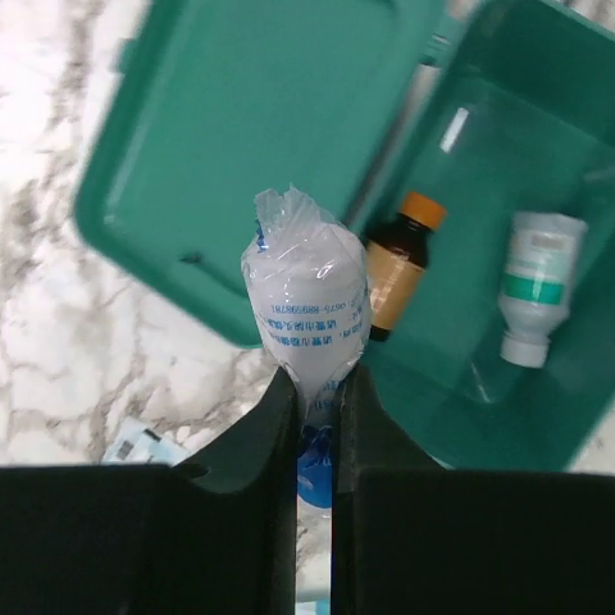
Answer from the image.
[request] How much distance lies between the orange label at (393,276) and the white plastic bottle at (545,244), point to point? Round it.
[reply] 4 inches
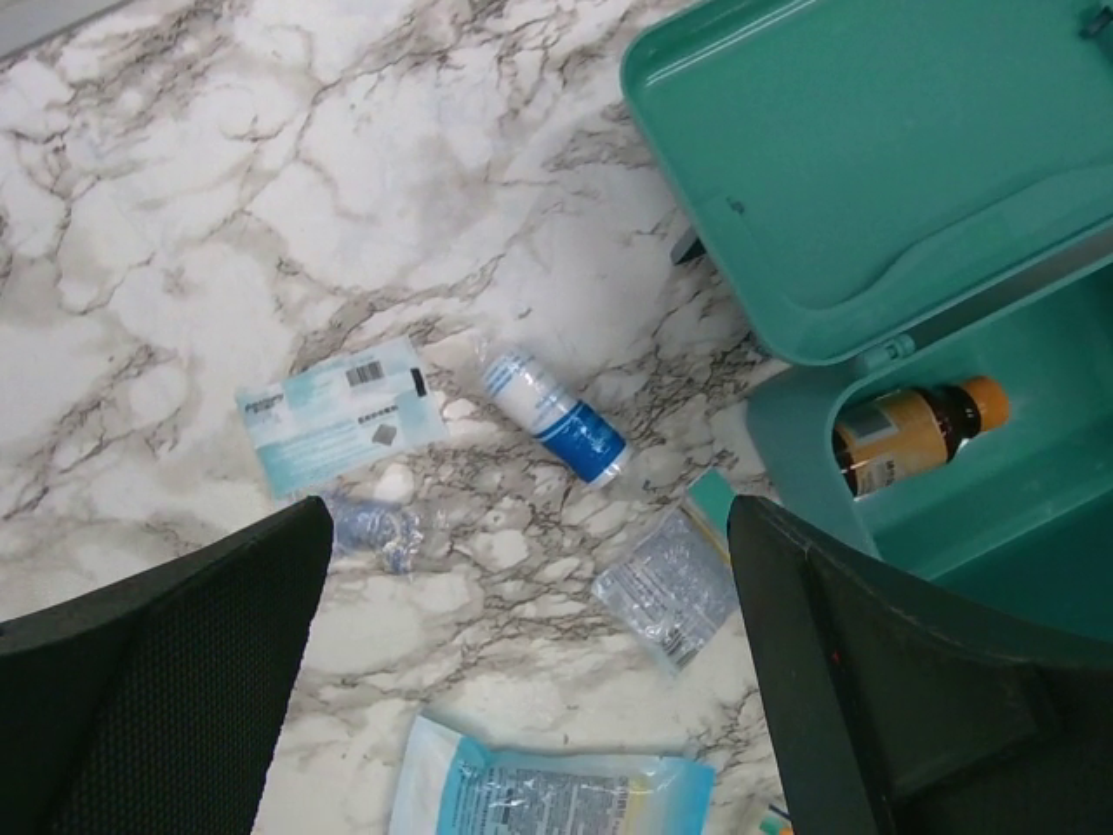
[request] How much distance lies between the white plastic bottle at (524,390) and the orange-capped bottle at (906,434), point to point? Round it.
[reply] 7 inches
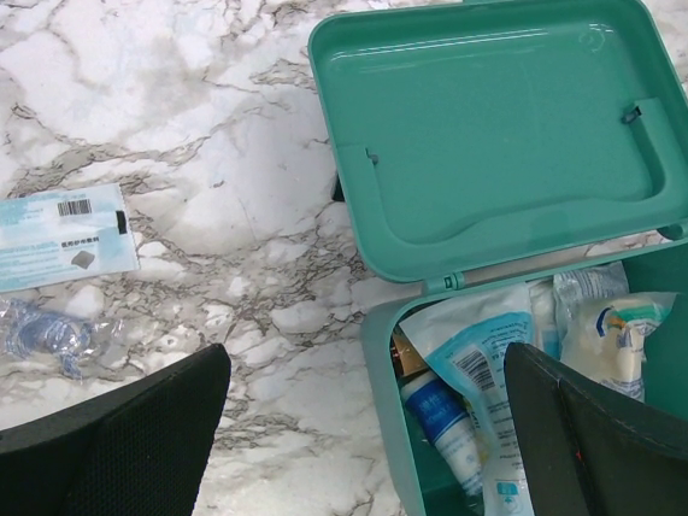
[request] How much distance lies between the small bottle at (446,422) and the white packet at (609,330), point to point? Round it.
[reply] 5 inches
